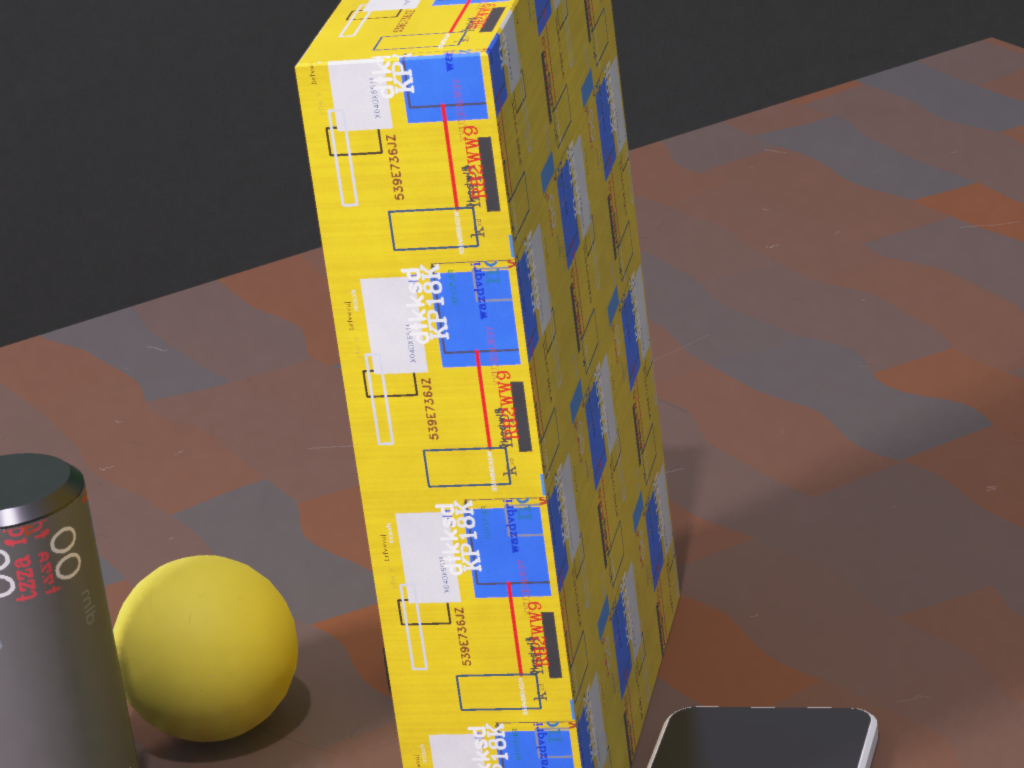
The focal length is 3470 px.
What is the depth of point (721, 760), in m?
1.179
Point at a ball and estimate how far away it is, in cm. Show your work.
Location: (205, 648)
Endpoints: (190, 557), (225, 739)
Size in pixels = sqrt((225 - 190)^2 + (739 - 557)^2) = 185 px
True size: about 6.6 cm
Depth = focal length * true size / size in pixels = 3470 * 6.6 / 185 = 123.8 cm
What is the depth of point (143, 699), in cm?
122.6
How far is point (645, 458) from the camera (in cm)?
125.0
